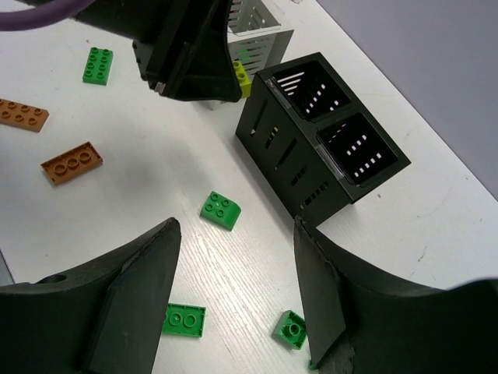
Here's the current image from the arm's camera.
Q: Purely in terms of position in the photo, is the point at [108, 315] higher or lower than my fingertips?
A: lower
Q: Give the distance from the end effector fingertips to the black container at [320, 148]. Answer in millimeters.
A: roughly 215 mm
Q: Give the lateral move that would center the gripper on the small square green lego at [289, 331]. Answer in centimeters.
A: right: 5.3 cm
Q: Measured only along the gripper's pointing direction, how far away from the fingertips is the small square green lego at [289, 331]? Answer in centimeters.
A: roughly 1.5 cm
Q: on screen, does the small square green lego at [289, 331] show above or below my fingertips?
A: below
